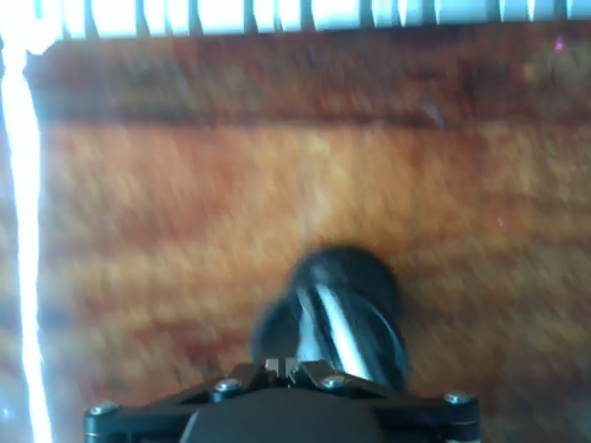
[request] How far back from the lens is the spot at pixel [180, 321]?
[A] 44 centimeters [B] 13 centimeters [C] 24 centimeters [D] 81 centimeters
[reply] [A]
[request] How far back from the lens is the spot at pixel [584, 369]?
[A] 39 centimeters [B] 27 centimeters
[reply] [A]
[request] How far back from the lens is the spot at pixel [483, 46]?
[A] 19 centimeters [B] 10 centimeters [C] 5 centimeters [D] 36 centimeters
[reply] [D]
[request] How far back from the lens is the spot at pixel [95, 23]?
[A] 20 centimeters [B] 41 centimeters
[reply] [B]
